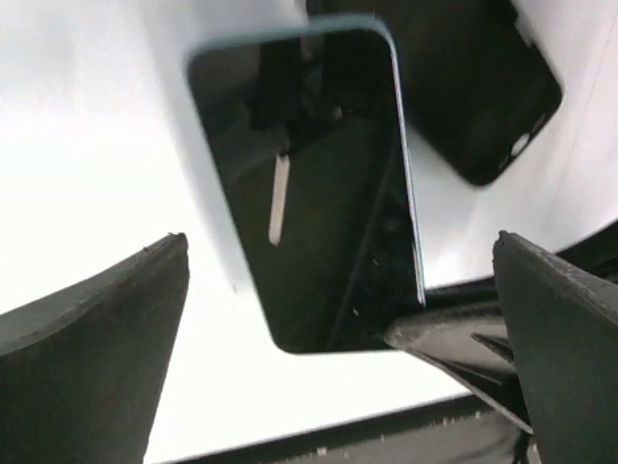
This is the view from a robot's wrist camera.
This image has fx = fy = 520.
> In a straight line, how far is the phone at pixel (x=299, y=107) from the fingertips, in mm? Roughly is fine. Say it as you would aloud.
fifty-seven millimetres
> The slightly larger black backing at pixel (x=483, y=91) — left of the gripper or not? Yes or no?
no
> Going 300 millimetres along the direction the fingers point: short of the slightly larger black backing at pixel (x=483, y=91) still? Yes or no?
no
